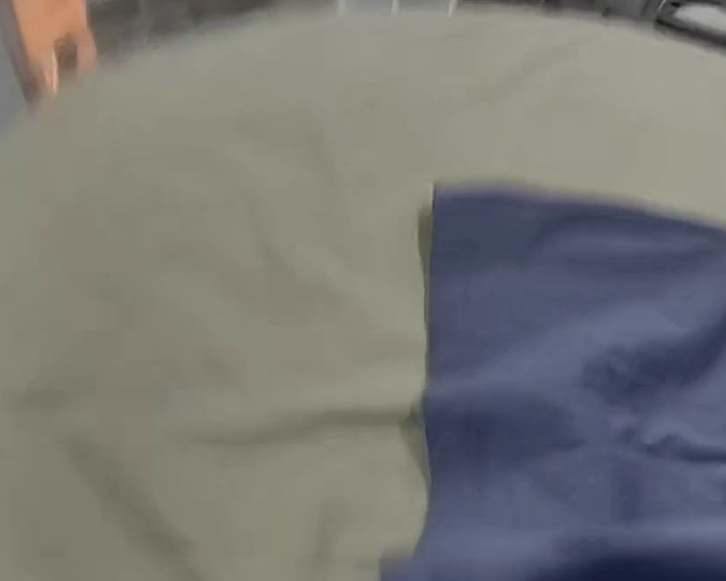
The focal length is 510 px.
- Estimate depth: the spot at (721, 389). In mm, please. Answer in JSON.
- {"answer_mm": 174}
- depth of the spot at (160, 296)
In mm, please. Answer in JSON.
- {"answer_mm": 283}
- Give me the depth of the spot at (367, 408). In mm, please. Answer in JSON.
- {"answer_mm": 203}
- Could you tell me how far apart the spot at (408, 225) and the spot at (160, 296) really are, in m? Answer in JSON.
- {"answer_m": 0.145}
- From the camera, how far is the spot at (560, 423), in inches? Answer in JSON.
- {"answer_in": 6.8}
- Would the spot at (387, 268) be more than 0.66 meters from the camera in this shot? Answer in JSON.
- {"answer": false}
